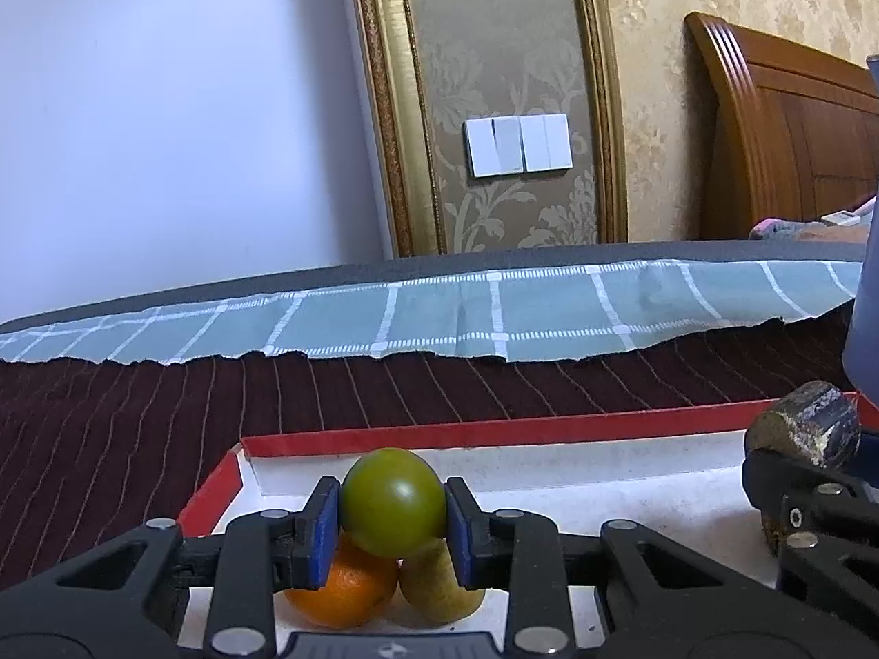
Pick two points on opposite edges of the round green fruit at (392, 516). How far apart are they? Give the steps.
True size ~ 3.1 cm
Endpoints: (392, 448), (392, 557)
Apparent size = 557 - 448 = 109 px
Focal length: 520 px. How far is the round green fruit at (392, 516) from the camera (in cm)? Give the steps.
Depth = focal length * true size / apparent size = 520 * 3.1 / 109 = 14.8 cm
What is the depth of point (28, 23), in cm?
57.4
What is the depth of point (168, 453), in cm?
28.3
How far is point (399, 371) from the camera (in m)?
0.332
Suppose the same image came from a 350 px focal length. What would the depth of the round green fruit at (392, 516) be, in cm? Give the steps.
Depth = focal length * true size / apparent size = 350 * 3.1 / 109 = 10.0 cm
